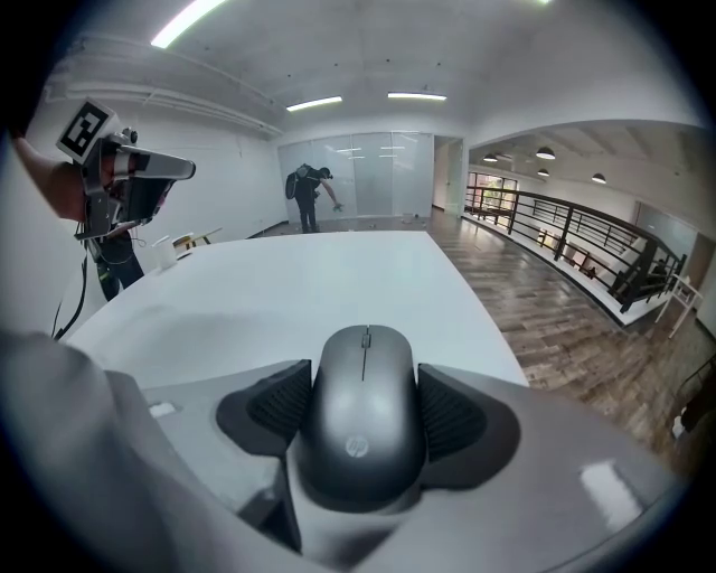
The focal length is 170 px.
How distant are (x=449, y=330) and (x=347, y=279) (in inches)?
5.69

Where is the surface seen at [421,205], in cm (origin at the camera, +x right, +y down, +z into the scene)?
(153.6, -214.2, 417.6)

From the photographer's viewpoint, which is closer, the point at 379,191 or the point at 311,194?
the point at 311,194

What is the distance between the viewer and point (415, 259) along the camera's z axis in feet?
0.91

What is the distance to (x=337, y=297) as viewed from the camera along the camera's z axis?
0.652 ft

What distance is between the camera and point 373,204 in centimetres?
428.5

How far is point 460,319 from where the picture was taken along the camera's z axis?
0.16 metres

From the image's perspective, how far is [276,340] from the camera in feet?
0.47

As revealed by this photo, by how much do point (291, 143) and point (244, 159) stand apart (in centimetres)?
140.5

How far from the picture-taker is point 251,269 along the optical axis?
279 mm

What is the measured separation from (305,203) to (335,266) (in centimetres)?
286.5

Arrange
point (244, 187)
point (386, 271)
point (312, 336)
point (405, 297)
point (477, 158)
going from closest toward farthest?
point (312, 336)
point (405, 297)
point (386, 271)
point (244, 187)
point (477, 158)

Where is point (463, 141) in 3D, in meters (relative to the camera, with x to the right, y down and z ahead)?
(2.495, -3.595, 3.105)

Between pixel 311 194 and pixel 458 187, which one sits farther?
pixel 458 187

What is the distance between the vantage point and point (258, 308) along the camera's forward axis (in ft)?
0.61

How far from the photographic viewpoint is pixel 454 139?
128.26 inches

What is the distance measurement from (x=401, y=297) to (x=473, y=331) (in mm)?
86
